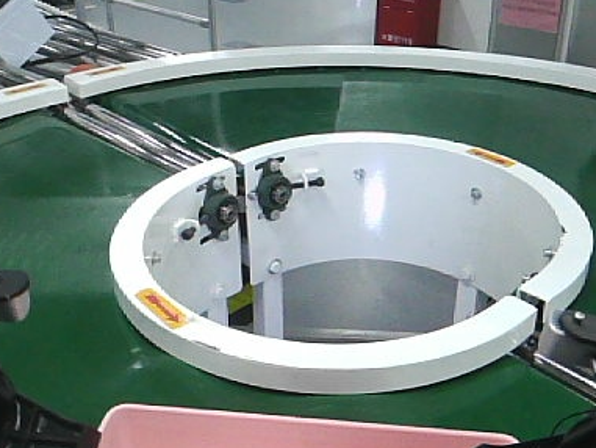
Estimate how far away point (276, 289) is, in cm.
134.0
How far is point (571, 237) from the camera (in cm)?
99.3
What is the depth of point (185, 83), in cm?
168.4
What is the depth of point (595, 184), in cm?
122.7
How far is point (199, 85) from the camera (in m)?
1.701
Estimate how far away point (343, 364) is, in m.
0.763
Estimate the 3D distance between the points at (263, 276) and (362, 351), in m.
0.552
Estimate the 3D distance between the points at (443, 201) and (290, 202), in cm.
25.5
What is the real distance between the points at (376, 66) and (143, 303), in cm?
104.8
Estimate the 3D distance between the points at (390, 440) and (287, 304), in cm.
77.7
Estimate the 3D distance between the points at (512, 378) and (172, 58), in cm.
113.1
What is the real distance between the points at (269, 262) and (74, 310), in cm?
45.0
